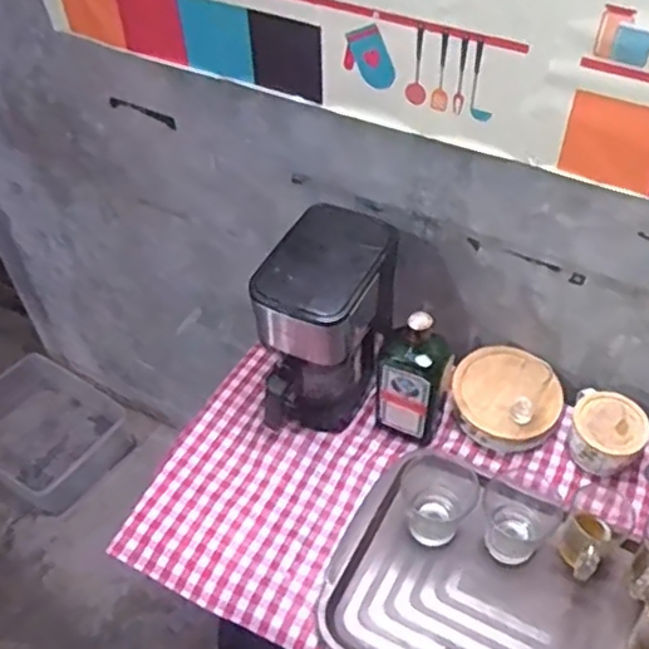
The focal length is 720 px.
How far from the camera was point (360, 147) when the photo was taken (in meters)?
0.960

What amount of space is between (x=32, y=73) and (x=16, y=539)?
1.024 m

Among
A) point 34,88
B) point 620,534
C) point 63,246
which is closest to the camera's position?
point 620,534

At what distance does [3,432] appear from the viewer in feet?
5.826

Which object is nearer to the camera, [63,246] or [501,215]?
[501,215]

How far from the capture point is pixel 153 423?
1800mm

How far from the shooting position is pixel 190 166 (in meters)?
1.127

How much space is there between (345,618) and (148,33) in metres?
0.794

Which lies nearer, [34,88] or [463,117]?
[463,117]

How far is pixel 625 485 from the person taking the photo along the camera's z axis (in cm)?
93.7

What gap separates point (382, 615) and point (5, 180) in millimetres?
1015

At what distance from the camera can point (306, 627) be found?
85.1 cm

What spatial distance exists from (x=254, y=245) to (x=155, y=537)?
1.522 ft

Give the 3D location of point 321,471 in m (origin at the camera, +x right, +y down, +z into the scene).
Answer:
(-0.003, 0.200, 0.982)

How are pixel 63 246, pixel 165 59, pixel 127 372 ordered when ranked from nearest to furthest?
pixel 165 59, pixel 63 246, pixel 127 372

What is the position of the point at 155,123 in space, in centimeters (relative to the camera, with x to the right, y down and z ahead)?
(-25.1, -29.9, 109.3)

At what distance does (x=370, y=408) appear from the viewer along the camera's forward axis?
3.354ft

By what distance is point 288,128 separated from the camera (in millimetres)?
994

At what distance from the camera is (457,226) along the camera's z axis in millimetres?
937

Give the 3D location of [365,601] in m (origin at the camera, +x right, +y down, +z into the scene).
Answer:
(0.050, 0.333, 0.861)

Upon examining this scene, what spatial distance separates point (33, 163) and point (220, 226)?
363mm

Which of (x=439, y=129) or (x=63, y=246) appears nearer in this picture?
(x=439, y=129)

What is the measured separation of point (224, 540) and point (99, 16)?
2.365ft
